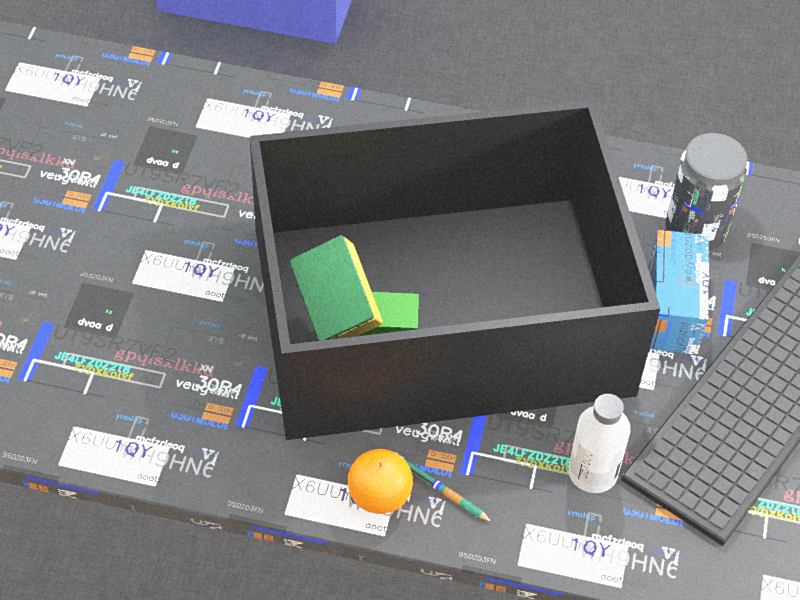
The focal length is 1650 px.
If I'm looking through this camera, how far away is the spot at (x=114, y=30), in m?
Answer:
3.46
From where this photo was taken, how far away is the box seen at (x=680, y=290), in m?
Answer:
1.87
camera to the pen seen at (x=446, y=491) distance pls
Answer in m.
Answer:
1.78
